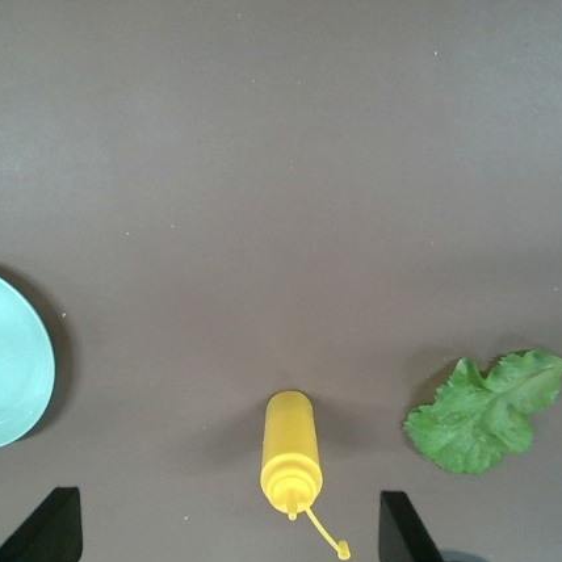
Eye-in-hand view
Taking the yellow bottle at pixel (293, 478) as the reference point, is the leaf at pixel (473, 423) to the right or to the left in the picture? right
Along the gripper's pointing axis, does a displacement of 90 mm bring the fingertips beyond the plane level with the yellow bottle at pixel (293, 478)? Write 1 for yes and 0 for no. 0
